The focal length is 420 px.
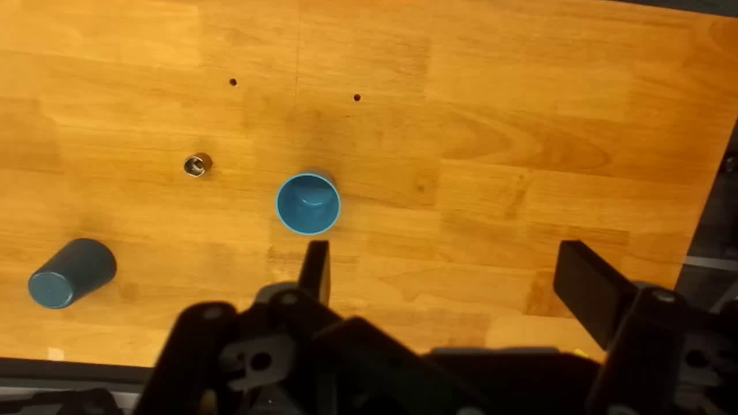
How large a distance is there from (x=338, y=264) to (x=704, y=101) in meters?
0.539

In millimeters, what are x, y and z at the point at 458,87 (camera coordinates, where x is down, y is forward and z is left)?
(-158, 549, -114)

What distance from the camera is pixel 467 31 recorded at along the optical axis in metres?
0.529

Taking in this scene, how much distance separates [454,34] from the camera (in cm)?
53.0

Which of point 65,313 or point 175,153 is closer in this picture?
point 175,153

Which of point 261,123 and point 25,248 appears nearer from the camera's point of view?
point 261,123

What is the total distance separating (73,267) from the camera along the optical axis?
55.0 cm

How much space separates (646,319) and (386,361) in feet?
0.215

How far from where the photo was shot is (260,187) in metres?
0.587

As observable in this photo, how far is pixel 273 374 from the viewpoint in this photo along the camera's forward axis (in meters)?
0.113

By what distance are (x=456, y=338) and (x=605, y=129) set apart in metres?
0.371

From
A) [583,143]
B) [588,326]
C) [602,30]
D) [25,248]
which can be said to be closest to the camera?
[588,326]

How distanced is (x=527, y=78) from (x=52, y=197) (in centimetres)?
66.5

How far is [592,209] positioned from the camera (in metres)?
0.600

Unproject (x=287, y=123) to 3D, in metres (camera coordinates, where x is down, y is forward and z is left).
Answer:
(-0.114, 0.561, 0.110)

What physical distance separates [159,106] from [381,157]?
0.978ft

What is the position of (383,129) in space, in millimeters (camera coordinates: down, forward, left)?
(-106, 564, -17)

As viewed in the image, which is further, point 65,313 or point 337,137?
point 65,313

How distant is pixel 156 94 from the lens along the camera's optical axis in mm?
548

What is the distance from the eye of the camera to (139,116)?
557 mm

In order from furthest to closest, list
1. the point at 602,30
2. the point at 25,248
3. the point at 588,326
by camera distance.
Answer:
the point at 25,248, the point at 602,30, the point at 588,326

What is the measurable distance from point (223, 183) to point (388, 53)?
0.923ft

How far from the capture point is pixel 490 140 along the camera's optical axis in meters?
0.569
